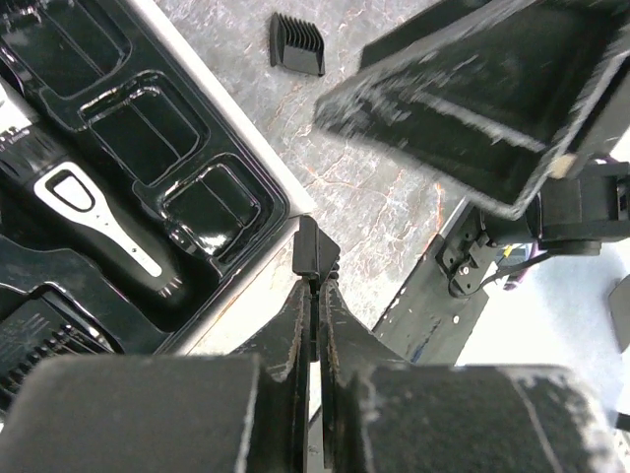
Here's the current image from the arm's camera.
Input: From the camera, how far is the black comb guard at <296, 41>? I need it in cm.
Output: It's roughly 32.1cm from the lens.
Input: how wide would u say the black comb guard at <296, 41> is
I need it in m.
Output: Close to 0.048m.
